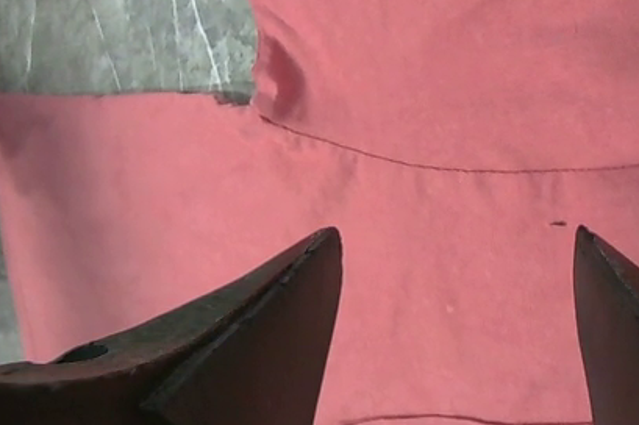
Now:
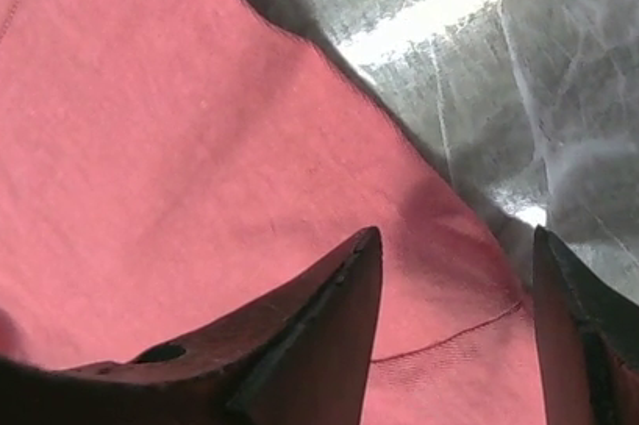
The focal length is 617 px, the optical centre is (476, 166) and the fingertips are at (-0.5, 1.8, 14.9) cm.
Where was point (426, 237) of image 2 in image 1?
out of view
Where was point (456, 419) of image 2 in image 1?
out of view
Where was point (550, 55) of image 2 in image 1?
out of view
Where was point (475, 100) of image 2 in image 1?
out of view
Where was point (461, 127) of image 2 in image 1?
out of view
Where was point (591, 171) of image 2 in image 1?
out of view
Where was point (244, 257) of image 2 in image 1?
[536, 53]
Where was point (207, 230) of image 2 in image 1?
[511, 26]
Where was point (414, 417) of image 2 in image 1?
[636, 222]
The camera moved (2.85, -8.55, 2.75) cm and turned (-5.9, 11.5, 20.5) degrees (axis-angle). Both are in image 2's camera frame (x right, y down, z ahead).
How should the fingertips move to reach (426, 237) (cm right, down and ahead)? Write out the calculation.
Same point in image 1: out of view, so can't triangulate
Estimated depth ≈ 16.0 cm
Right of the camera = (x - centre x) × depth / focal length = (426 - 476) × 16.0 / 617 = -1.3 cm
Down from the camera = (y - centre y) × depth / focal length = (237 - 166) × 16.0 / 617 = 1.8 cm
From the fingertips = (right, down, depth) - fingertips = (-1.3, 1.8, 16.0) - (-0.5, 1.8, 14.9) = (-0.8, 0.0, 1.1) cm
Between the fingers? maybe
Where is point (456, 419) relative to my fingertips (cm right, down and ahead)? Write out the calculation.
Same point in image 1: out of view, so can't triangulate
Estimated depth ≈ 17.9 cm
Right of the camera = (x - centre x) × depth / focal length = (456 - 476) × 17.9 / 617 = -0.6 cm
Down from the camera = (y - centre y) × depth / focal length = (419 - 166) × 17.9 / 617 = 7.3 cm
From the fingertips = (right, down, depth) - fingertips = (-0.6, 7.3, 17.9) - (-0.5, 1.8, 14.9) = (-0.1, 5.5, 3.0) cm
Between the fingers? no
